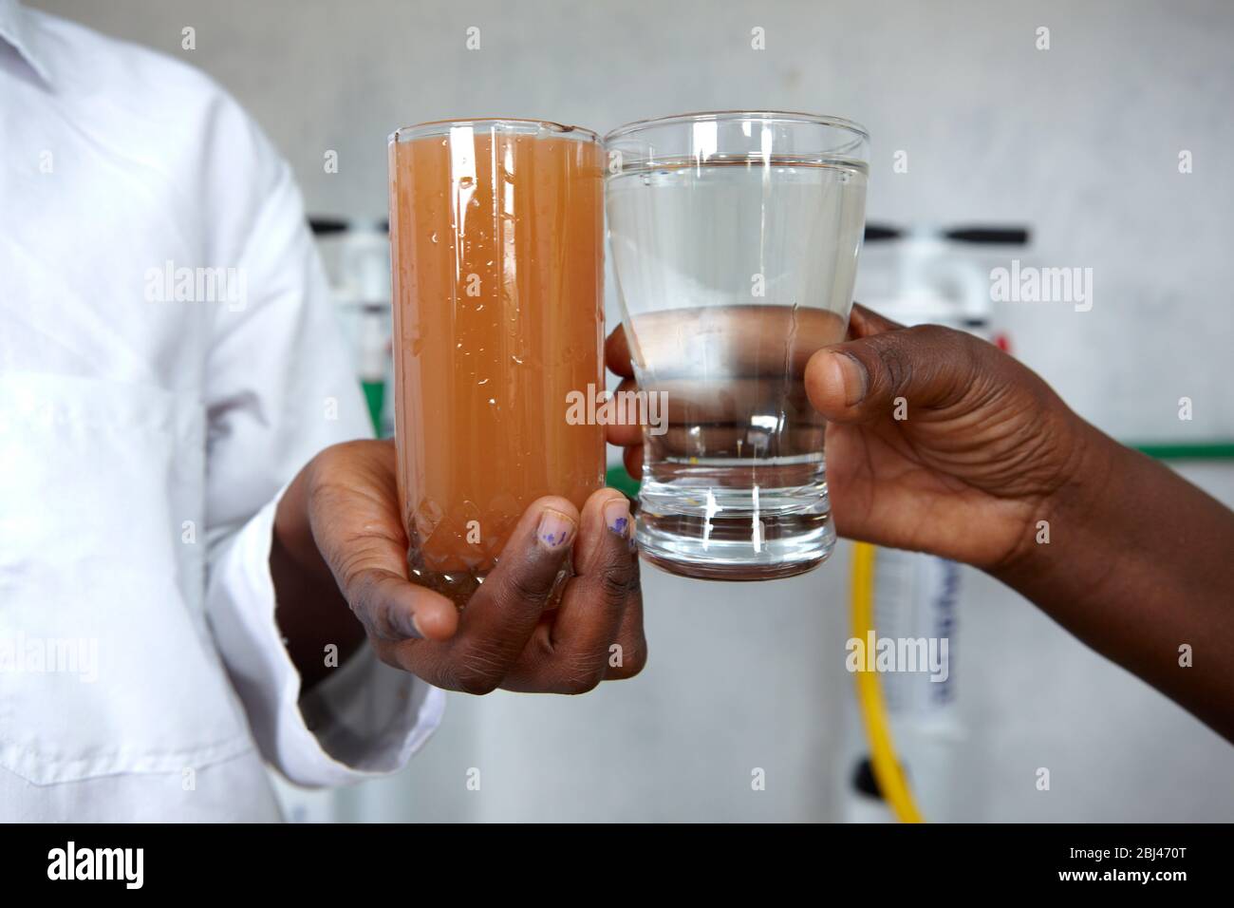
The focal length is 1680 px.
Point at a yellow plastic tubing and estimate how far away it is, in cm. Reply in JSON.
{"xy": [875, 695], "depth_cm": 82.2}
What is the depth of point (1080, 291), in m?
0.895
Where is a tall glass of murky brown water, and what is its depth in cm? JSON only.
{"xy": [493, 331], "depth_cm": 46.0}
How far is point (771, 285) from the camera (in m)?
0.468
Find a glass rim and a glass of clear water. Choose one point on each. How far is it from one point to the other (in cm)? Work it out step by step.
Glass rim: pixel (740, 115), depth ≈ 46.1 cm
Glass of clear water: pixel (735, 327), depth ≈ 47.2 cm
Difference across the image ≈ 5.7 cm
Depth difference = 47.2 − 46.1 = 1.1 cm
Straight-line distance = √(difference across the image² + depth difference²) = √(5.7² + 1.1²) = 5.8 cm
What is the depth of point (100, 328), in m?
0.553
